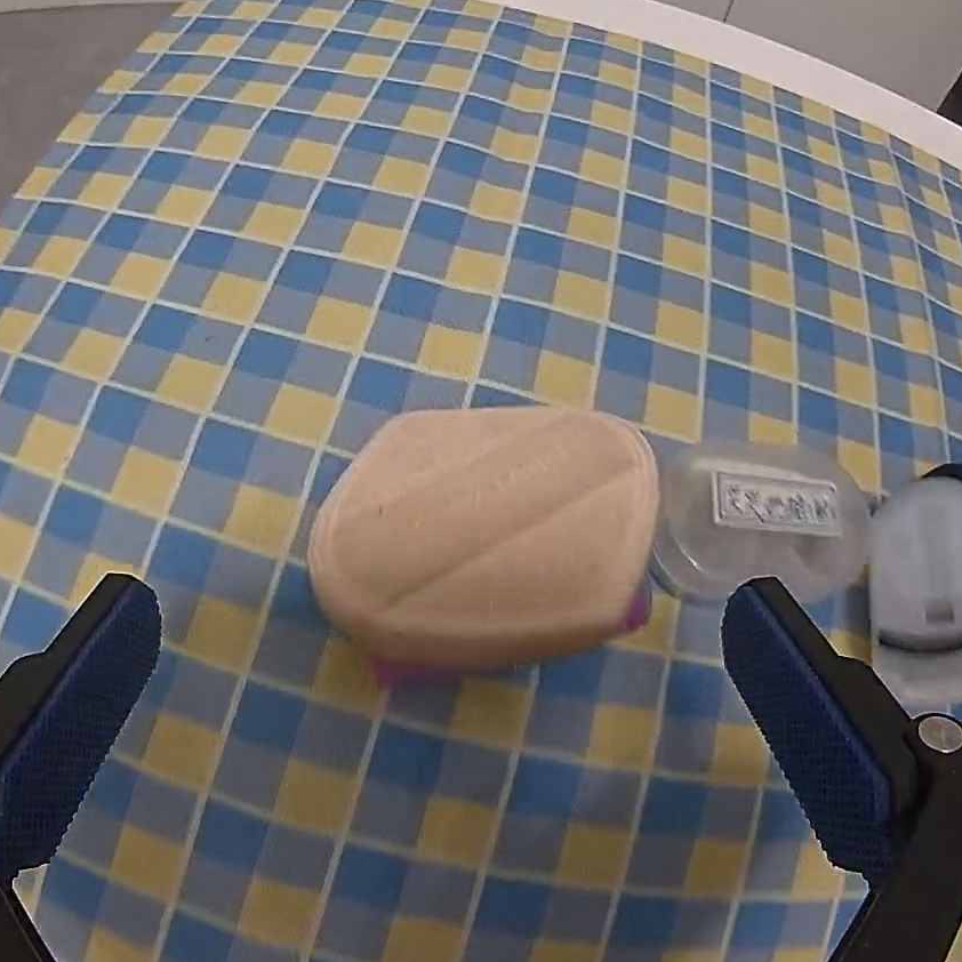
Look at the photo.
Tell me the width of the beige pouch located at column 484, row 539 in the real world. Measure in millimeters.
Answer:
62 millimeters
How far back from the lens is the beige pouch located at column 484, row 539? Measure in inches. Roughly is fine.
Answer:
5 inches
